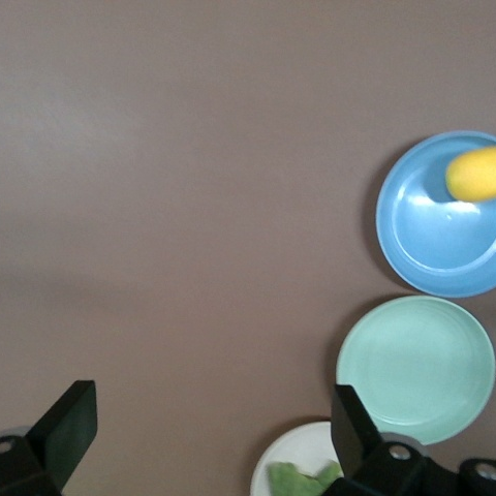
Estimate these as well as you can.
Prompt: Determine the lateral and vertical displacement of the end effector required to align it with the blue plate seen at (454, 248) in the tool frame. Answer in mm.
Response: Move the gripper 276mm right and 38mm up.

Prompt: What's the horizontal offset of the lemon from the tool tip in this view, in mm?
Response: Best guess: 276mm right.

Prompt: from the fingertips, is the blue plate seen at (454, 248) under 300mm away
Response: no

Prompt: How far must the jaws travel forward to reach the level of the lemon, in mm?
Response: 287mm ahead.

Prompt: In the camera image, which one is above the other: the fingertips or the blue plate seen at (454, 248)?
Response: The blue plate seen at (454, 248) appears above the fingertips in the camera image.

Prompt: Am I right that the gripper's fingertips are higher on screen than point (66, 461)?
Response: Yes.

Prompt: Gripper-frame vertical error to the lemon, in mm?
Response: 123mm up.

